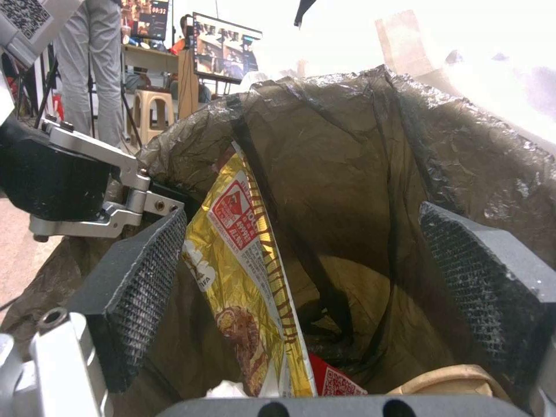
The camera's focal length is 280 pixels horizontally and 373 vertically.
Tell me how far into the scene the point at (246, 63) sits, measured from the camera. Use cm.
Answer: approx. 199 cm
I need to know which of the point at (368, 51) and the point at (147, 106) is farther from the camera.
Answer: the point at (147, 106)
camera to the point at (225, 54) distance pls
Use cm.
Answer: approx. 193 cm
